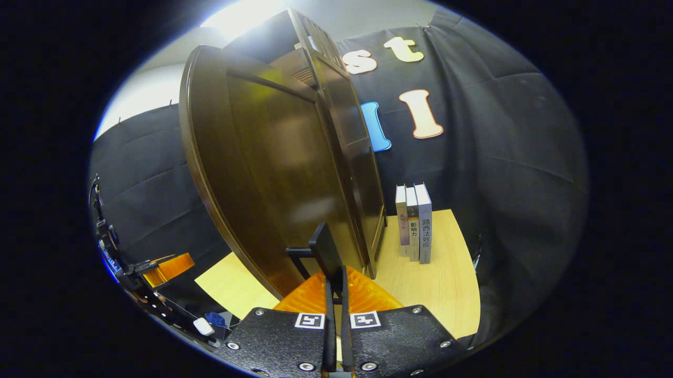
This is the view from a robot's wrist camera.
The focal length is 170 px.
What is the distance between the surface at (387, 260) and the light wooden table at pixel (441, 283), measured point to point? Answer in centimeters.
21.1
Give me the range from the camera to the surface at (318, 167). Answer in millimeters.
247
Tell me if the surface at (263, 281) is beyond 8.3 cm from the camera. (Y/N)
Y
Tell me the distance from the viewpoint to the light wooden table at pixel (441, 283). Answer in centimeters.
32.4
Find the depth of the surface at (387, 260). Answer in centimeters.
49.9
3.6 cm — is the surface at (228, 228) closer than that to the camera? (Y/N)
N
